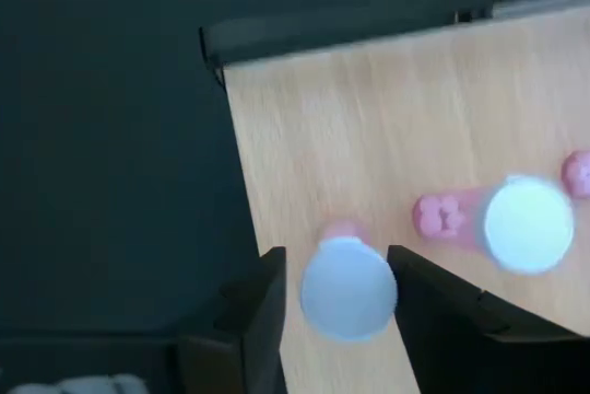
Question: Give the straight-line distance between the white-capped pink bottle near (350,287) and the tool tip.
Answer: 22 mm

